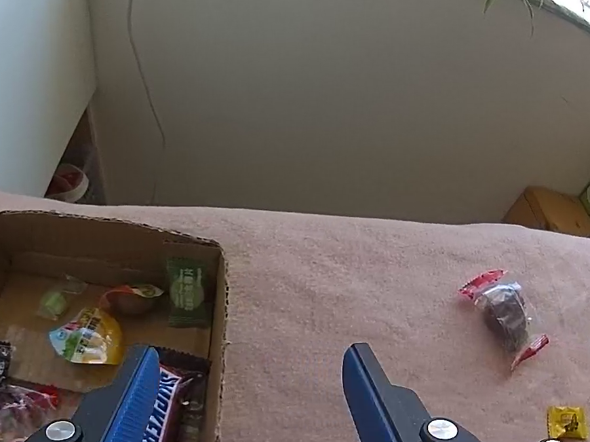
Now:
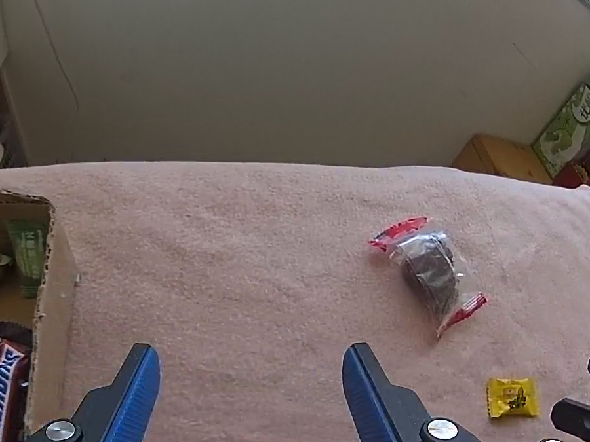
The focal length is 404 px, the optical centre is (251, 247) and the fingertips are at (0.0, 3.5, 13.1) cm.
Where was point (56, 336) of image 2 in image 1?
[217, 363]
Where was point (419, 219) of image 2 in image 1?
[497, 272]
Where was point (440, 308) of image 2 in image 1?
[514, 347]
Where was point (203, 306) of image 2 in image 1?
[331, 340]
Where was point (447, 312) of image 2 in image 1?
[519, 350]
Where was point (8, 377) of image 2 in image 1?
[169, 397]
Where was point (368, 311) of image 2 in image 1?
[458, 348]
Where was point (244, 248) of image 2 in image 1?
[362, 292]
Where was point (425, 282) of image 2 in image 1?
[504, 325]
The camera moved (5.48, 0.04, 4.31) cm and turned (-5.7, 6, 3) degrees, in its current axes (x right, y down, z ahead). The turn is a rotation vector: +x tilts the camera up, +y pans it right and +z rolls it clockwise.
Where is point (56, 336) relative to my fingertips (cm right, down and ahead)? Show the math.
Same point in image 1: (217, 363)
Lens distortion: too large to triangulate
Estimated depth: about 16.9 cm
Right of the camera: about -9.1 cm
Down from the camera: about 4.1 cm
Offset = (right, down, depth) - fingertips = (-9.1, 4.1, 16.9) - (0.0, 3.5, 13.1) = (-9.1, 0.6, 3.8) cm
If I closed now, would that point be between the fingertips? no
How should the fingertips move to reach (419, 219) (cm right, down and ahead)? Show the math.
Same point in image 1: (497, 272)
Lens distortion: too large to triangulate
Estimated depth: about 27.1 cm
Right of the camera: about 12.0 cm
Down from the camera: about -2.0 cm
Offset = (right, down, depth) - fingertips = (12.0, -2.0, 27.1) - (0.0, 3.5, 13.1) = (12.0, -5.5, 14.0) cm
If I closed now, would that point be between the fingertips? no
